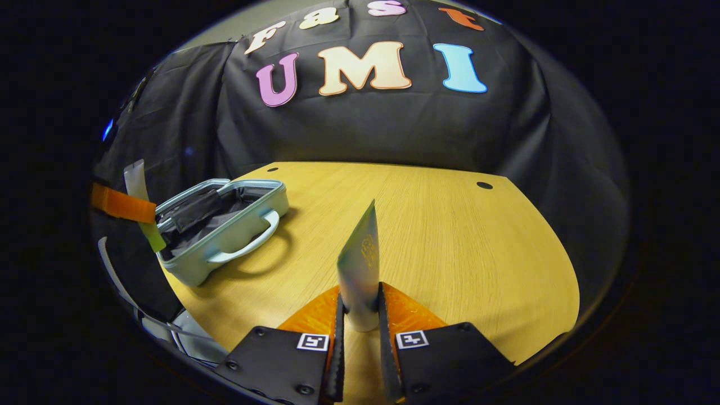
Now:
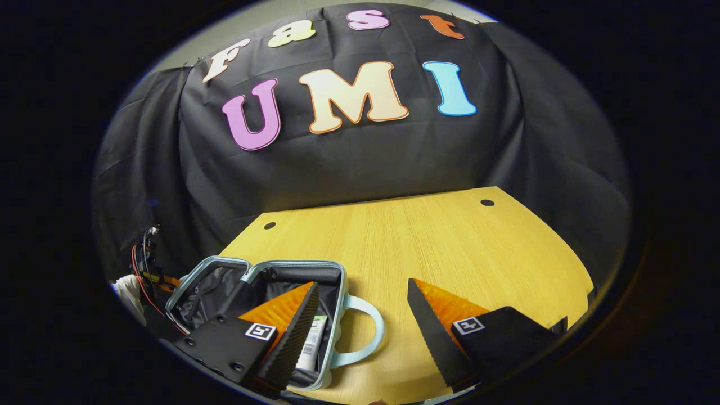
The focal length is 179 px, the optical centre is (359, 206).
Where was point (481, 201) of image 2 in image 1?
[478, 182]
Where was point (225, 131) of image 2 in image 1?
[256, 91]
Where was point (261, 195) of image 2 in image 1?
[275, 145]
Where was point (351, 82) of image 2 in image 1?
[360, 56]
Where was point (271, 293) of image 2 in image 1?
[234, 208]
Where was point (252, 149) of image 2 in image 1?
[273, 106]
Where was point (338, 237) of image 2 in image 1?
[314, 182]
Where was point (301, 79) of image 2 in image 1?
[320, 53]
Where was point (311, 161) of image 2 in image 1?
[318, 119]
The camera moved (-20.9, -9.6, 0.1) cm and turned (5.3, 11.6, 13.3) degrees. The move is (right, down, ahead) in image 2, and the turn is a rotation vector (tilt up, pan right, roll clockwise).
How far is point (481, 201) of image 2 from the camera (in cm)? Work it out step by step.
In image 1: (478, 182)
Lens distortion: too large to triangulate
Depth by eye ≈ 58.4 cm
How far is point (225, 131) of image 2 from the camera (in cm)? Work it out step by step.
In image 1: (256, 91)
Lens distortion: too large to triangulate
Depth by eye ≈ 53.6 cm
